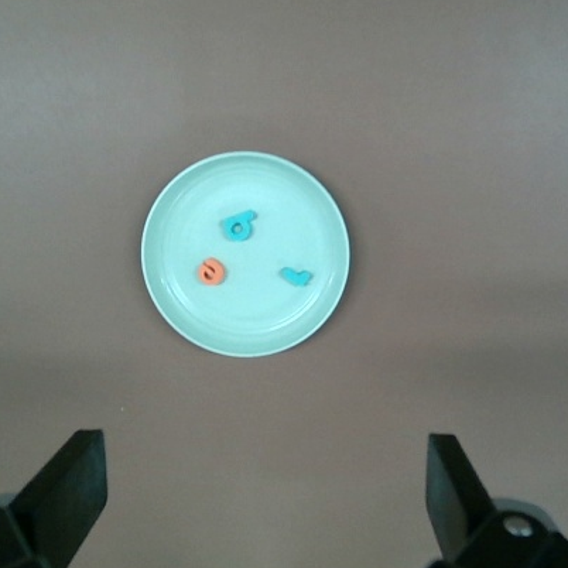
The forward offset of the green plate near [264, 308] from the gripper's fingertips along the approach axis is 0.384 m.
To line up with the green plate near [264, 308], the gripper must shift left.
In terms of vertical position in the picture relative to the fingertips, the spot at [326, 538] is further down.
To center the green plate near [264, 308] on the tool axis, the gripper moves 0.028 m to the left and 0.047 m down.
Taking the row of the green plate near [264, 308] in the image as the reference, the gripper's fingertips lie below it.
